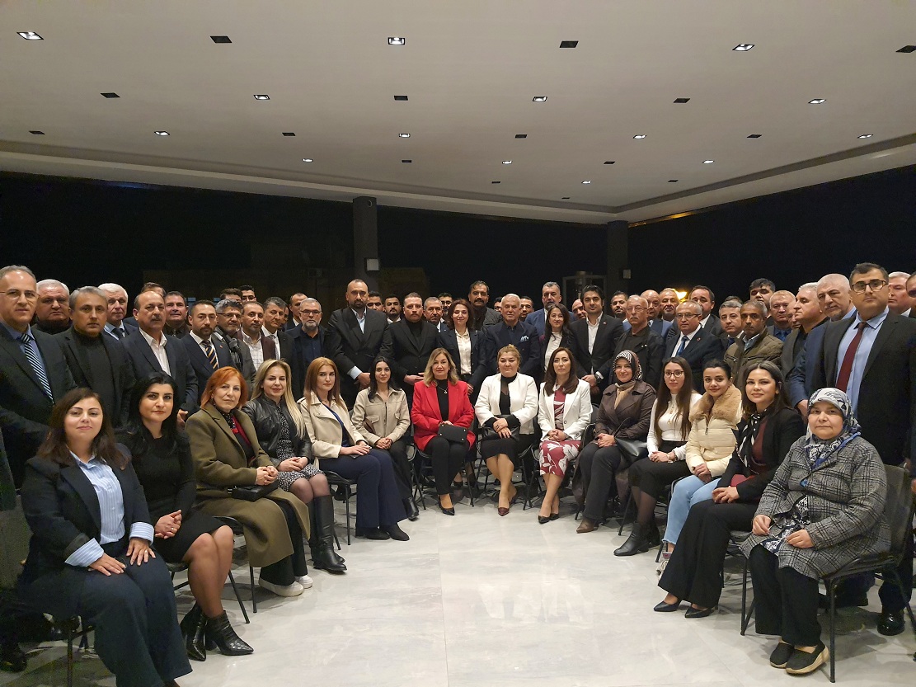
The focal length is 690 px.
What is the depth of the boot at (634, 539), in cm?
445.3
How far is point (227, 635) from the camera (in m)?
3.079
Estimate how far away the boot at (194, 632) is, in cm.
313.0
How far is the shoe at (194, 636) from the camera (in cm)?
313.0
